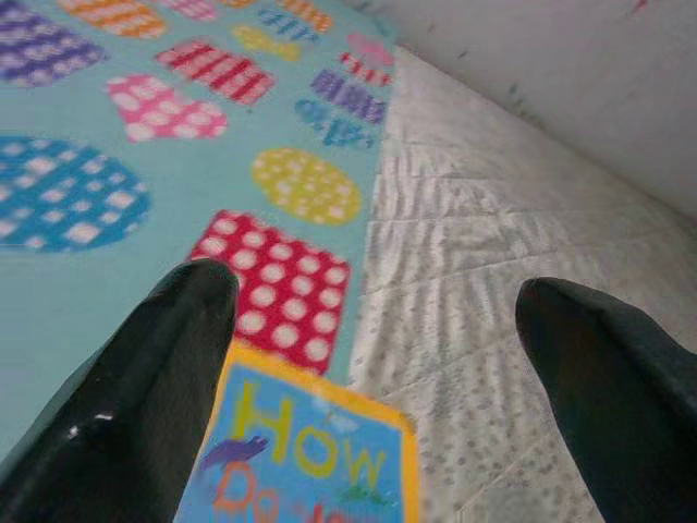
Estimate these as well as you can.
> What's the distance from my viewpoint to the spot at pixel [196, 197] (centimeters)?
39.5 cm.
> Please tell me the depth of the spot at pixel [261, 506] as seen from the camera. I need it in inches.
9.1 in.
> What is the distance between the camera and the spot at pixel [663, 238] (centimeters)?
110.3 cm.
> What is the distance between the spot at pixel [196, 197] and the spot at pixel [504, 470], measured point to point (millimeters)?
340 mm.
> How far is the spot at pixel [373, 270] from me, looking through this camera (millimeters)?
442 mm.
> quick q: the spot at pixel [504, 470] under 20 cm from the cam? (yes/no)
No.
